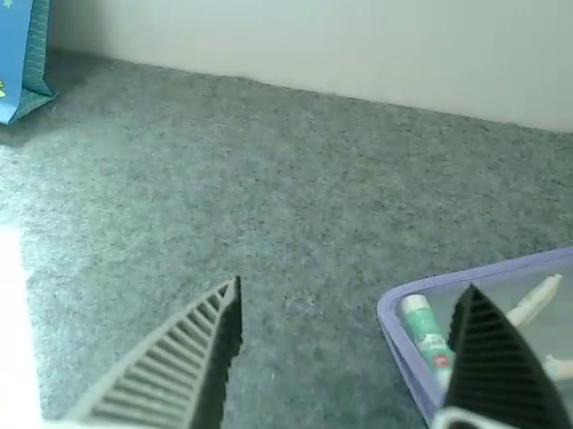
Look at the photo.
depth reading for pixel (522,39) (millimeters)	458
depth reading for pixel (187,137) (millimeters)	438
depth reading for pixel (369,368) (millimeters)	295
